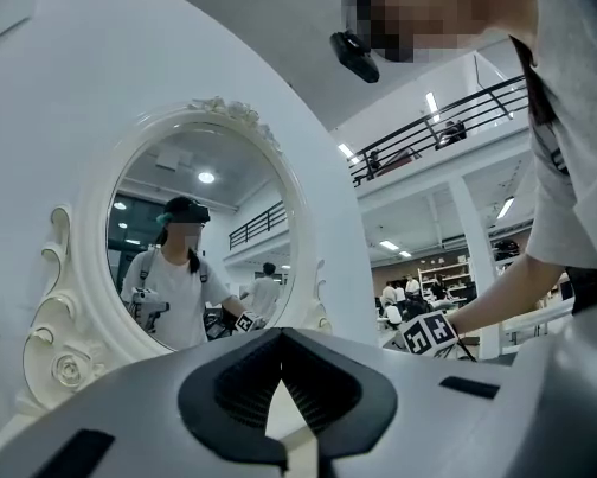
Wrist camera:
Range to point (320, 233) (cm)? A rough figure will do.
The camera is 64 centimeters from point (320, 233).

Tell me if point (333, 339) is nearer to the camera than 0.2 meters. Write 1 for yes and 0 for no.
1

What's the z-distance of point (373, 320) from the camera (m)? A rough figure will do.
The camera is 0.88 meters from point (373, 320).

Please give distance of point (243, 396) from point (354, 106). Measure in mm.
The distance is about 5017 millimeters.

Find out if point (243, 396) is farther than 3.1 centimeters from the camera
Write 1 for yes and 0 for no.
1

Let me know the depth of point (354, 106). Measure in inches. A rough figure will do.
I'd say 143 inches.

